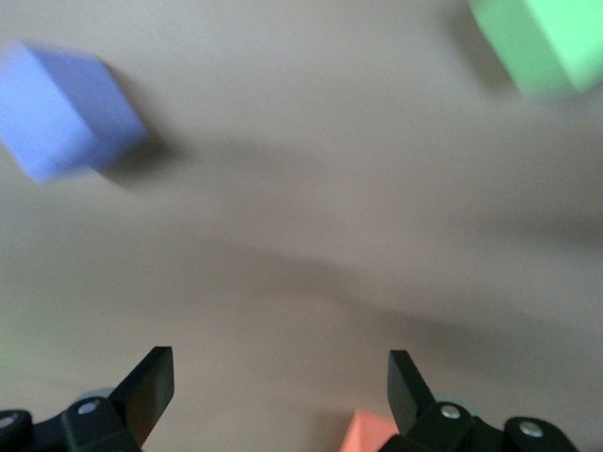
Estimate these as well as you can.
To drag the orange block at column 369, row 432 across to the light blue block at column 68, row 120, does it go up or down in the image?
up
Relative to where the green block at column 547, row 41 is, is the orange block at column 369, row 432 closer to the lens or farther from it?
farther
Centring the green block at column 547, row 41 horizontally in the frame: does it need to travel right or left?
left
As pictured, are the gripper fingers to the left or the right of the orange block at column 369, row 432?
left
Direction check: does moving the light blue block at column 68, row 120 to the green block at column 547, row 41 mean going left or right in the image?
right
Relative to the photo, should the green block at column 547, row 41 be pushed down or up so it arrives at the light blue block at column 68, row 120?
down
